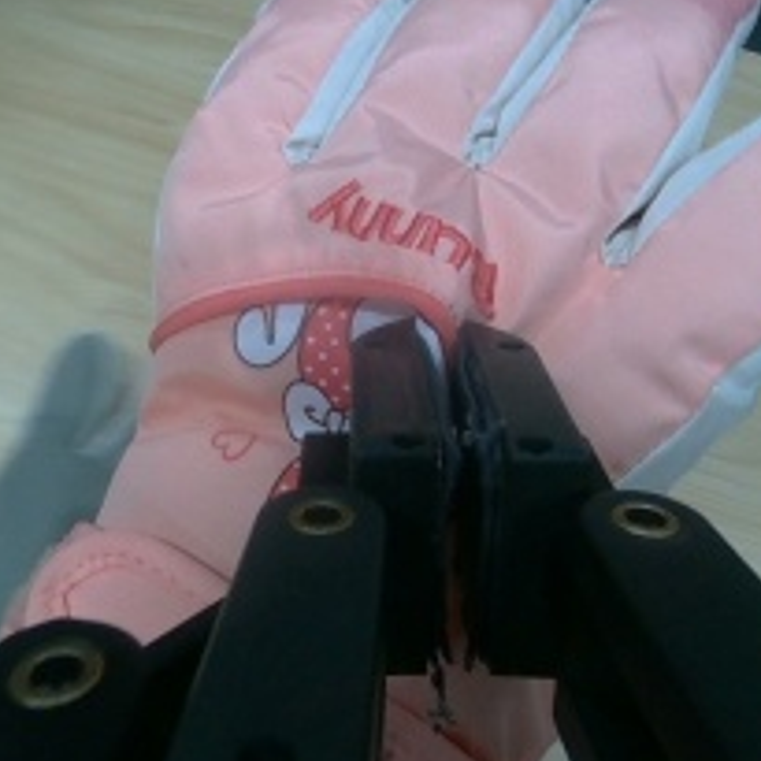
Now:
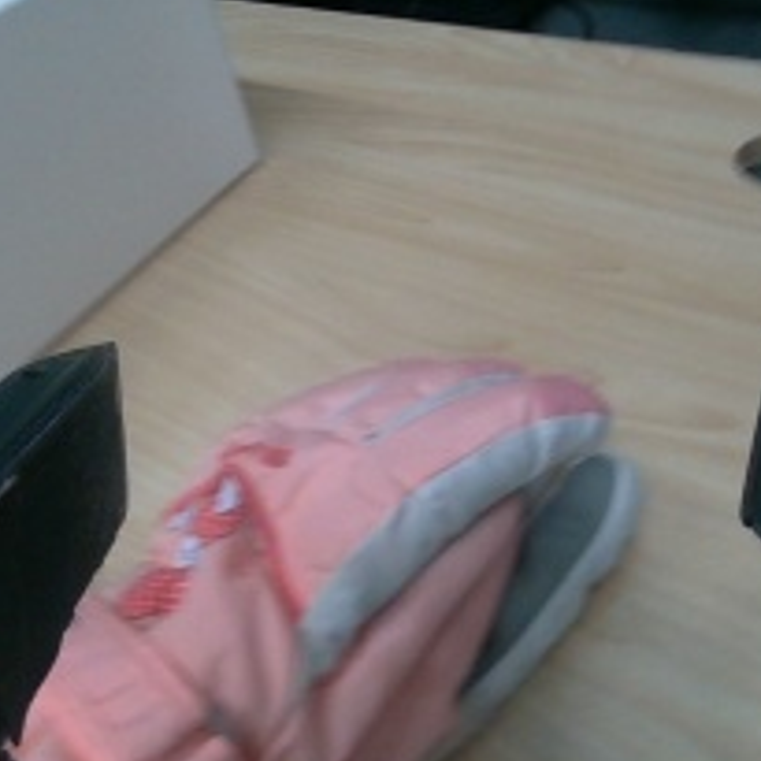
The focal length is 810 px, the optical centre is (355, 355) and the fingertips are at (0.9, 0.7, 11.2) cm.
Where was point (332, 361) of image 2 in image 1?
[66, 284]
